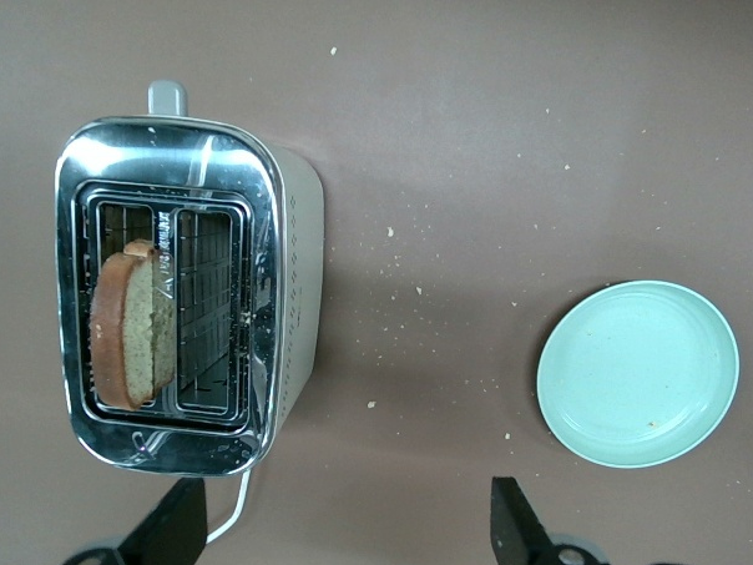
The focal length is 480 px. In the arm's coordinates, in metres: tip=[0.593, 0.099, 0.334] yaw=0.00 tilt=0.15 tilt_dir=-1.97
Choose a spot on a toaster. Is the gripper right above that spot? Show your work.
Toaster: at (183, 293)
Where the gripper would land: (390, 289)
Gap right in the image ≈ -0.134 m
Gap up in the image ≈ 0.034 m
Image right, in the arm's axes = (cos(yaw), sin(yaw)) = (cos(0.00), sin(0.00)) = (1.000, 0.000)
Image up, in the arm's axes = (-sin(yaw), cos(yaw)) = (0.000, 1.000)
Move = gap right × image right + gap up × image up = -0.134 × (1.000, 0.000) + 0.034 × (0.000, 1.000) = (-0.134, 0.034) m
Target = tip + move = (0.593, 0.099) + (-0.134, 0.034) = (0.459, 0.133) m
Length of the move = √((-0.134)² + 0.034²) = 0.138 m
Lined up (within 0.02 m)? 0.138 ≥ 0.02, so no
